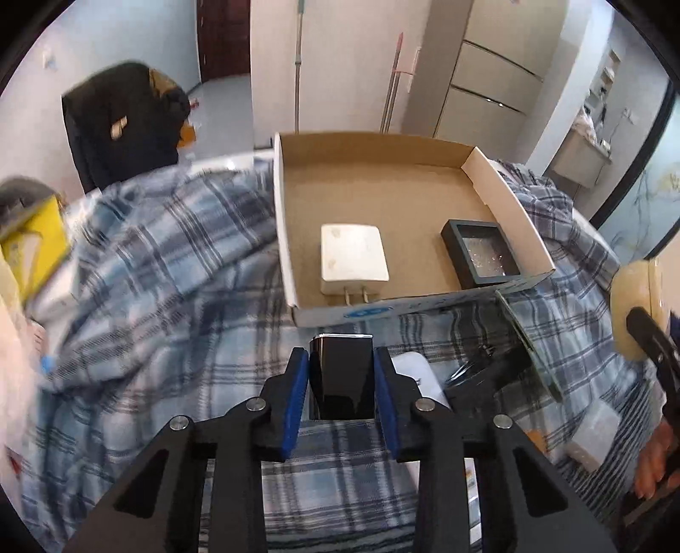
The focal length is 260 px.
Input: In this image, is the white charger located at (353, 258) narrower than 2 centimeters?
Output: Nope.
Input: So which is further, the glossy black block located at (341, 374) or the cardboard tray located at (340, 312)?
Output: cardboard tray
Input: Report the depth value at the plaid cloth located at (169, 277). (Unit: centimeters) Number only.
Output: 16.8
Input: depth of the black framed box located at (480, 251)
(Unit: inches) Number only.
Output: 8.8
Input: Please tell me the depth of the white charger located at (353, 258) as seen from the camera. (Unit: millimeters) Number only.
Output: 183
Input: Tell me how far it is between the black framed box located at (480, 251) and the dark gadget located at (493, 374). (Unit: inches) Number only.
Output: 5.0
